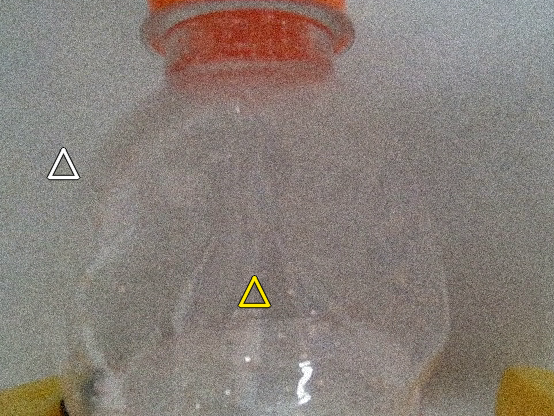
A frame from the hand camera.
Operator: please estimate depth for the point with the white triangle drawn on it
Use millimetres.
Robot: 103 millimeters
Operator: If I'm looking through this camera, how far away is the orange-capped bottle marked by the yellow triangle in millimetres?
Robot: 69 millimeters
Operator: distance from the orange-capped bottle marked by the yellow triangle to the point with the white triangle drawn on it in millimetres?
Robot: 60 millimeters
